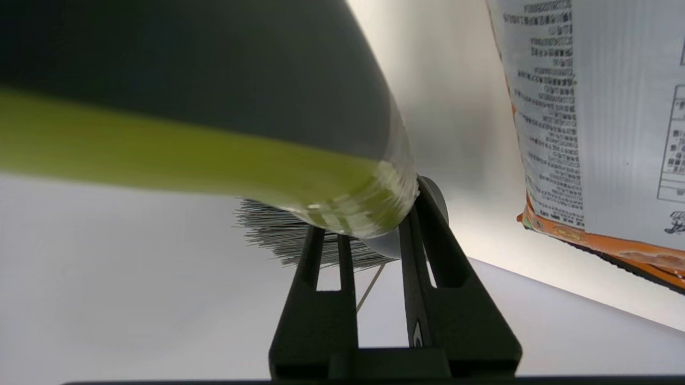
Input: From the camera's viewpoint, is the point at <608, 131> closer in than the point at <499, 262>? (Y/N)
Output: Y
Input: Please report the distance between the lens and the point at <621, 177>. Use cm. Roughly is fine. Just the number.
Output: 10
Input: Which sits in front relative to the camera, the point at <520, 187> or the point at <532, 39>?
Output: point at <532, 39>
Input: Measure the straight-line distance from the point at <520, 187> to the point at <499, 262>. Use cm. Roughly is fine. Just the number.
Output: 13
